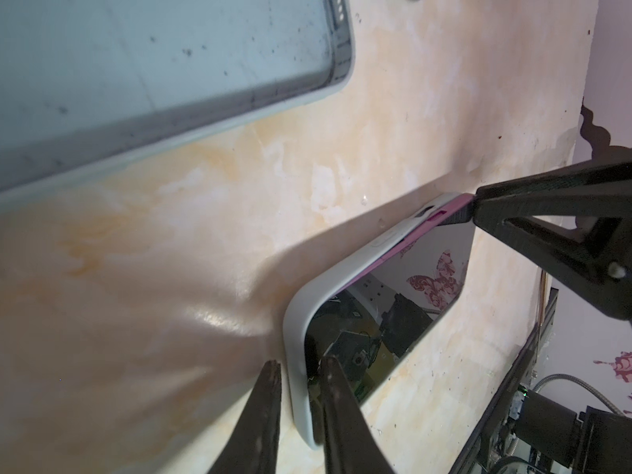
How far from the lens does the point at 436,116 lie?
0.151 m

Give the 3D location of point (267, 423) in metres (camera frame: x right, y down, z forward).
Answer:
(-0.012, 0.043, 0.067)

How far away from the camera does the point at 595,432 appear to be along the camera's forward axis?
0.343 meters

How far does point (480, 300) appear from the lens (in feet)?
0.864

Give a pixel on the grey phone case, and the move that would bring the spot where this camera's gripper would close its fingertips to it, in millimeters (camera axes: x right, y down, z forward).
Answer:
(297, 320), offset (0, -20, -2)

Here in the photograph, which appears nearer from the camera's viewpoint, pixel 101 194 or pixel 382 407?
pixel 101 194

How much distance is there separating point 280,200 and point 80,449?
8.2 centimetres

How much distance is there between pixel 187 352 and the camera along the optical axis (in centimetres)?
8.0

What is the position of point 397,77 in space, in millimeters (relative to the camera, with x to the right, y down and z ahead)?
(37, -69, 122)

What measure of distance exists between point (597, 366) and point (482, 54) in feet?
2.322

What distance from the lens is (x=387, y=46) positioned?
0.372 ft

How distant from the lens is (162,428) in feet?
0.258

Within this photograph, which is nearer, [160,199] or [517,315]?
[160,199]

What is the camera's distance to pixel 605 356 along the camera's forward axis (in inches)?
22.51

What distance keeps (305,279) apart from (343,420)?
0.048 m

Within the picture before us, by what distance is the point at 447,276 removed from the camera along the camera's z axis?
0.167 m

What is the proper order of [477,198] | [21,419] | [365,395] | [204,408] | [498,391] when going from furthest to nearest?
[498,391] > [477,198] > [365,395] > [204,408] > [21,419]

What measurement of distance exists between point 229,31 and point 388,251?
0.093 meters
